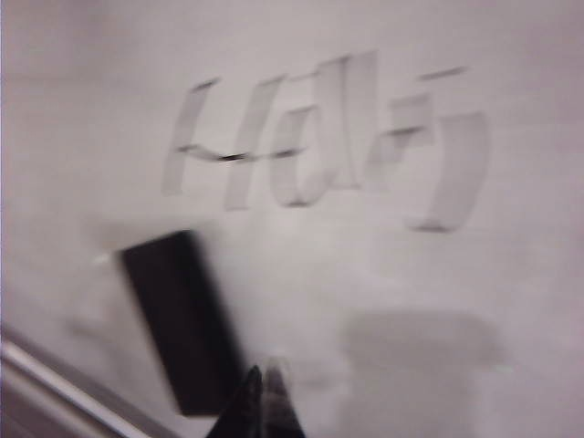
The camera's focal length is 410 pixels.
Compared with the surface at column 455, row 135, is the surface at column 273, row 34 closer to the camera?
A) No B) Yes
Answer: A
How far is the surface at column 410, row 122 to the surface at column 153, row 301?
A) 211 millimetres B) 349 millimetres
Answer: A
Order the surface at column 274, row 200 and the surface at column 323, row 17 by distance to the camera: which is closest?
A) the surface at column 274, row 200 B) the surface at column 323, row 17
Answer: B
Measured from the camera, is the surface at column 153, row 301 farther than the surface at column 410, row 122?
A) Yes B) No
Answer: A
